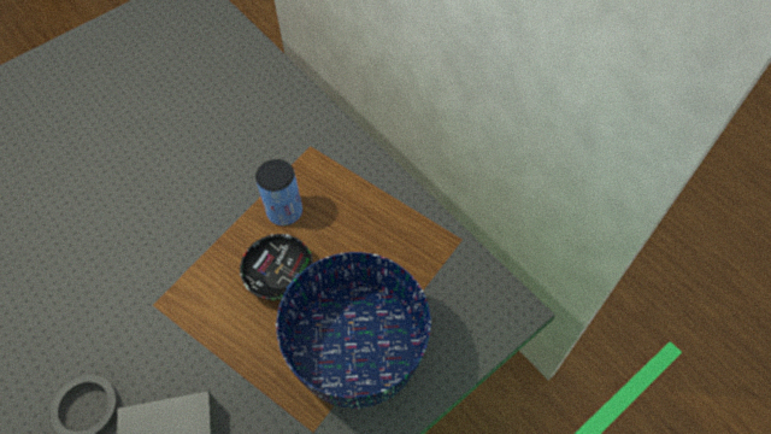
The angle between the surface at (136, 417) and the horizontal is 0 degrees.
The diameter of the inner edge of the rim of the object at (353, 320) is 23 centimeters.
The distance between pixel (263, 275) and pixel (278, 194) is 15 centimeters.
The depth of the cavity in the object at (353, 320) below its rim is 10 centimeters.
